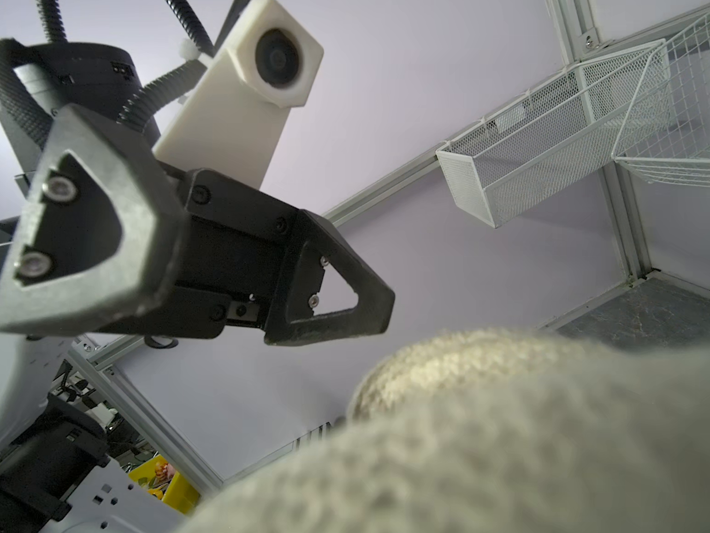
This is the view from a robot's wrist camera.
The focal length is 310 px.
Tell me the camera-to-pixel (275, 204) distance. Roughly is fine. 152 millimetres
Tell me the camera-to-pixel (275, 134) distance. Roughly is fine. 156 millimetres
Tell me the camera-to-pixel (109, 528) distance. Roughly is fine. 324 millimetres
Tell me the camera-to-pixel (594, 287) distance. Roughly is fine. 641 millimetres
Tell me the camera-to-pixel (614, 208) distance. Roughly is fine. 581 millimetres
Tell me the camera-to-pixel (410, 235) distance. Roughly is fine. 589 millimetres
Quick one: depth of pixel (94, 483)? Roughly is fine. 336 millimetres
